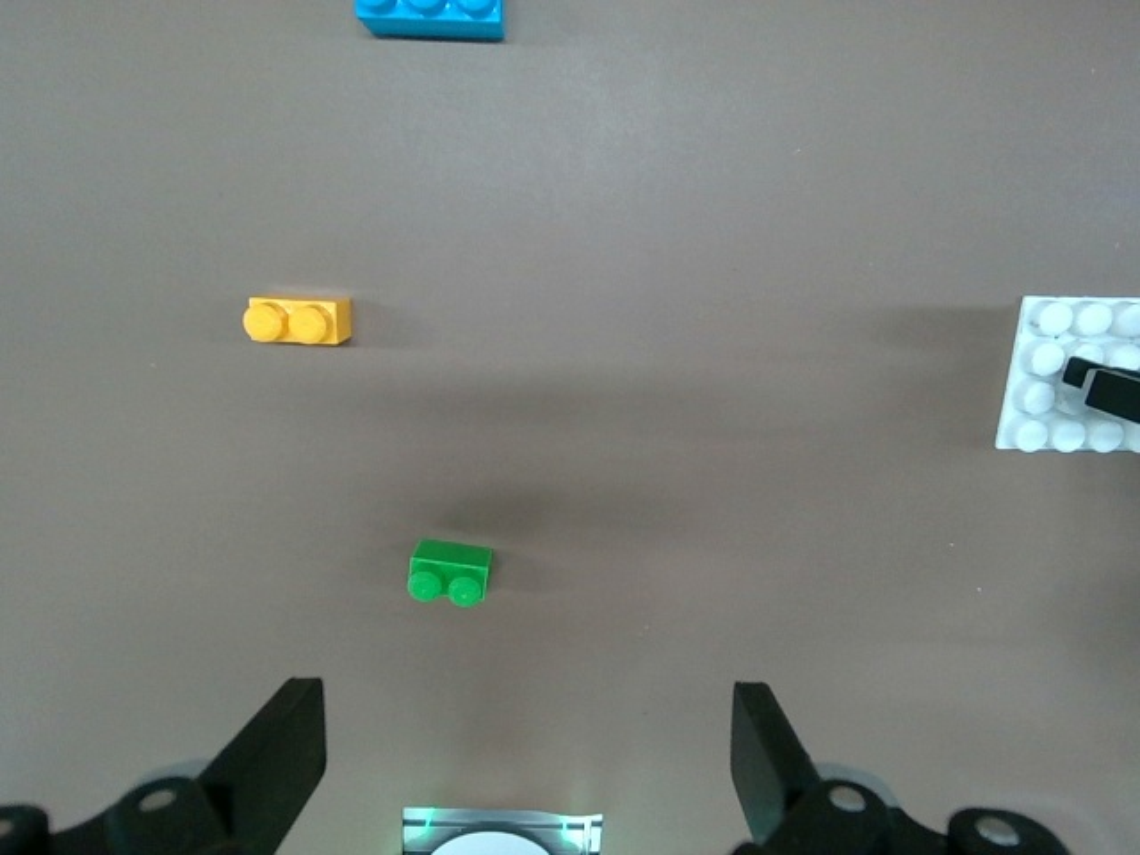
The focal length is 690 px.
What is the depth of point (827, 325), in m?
0.546
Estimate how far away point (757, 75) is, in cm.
49.4
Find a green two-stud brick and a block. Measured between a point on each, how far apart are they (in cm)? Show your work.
Green two-stud brick: pixel (446, 569), depth ≈ 54.9 cm
Block: pixel (275, 319), depth ≈ 48.3 cm
Gap in the image plane ≈ 21.7 cm
Depth gap = 54.9 − 48.3 = 6.6 cm
Straight-line distance = √(gap in the image plane² + depth gap²) = √(21.7² + 6.6²) = 22.7 cm
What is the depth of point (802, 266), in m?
0.533
